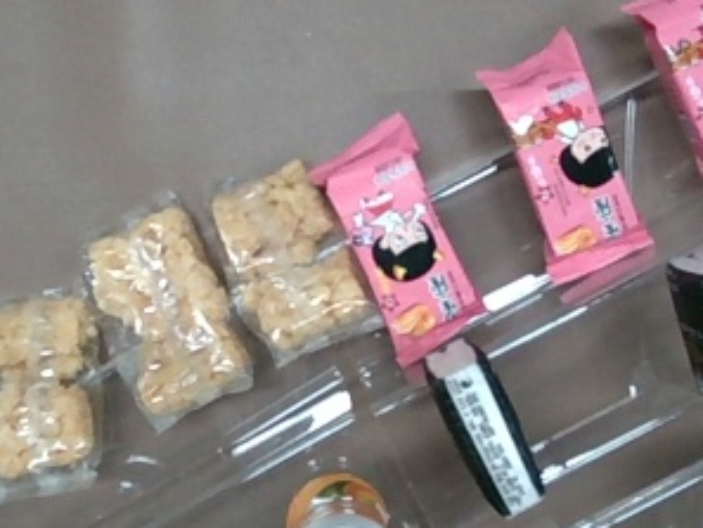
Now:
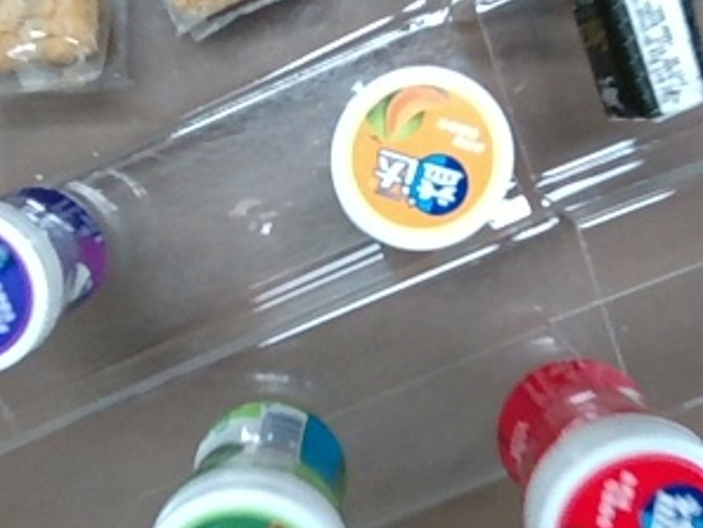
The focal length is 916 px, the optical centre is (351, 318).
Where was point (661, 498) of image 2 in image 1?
out of view
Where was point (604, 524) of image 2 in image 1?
out of view
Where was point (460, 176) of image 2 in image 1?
out of view
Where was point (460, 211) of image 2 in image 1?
out of view
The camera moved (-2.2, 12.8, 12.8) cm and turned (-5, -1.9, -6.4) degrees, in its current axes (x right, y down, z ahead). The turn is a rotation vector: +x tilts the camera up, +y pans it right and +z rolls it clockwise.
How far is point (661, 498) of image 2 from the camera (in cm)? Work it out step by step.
Same point in image 1: out of view, so can't triangulate
Depth by eye ≈ 22.8 cm
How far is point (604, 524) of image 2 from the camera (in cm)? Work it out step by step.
Same point in image 1: out of view, so can't triangulate
Depth by eye ≈ 22.9 cm
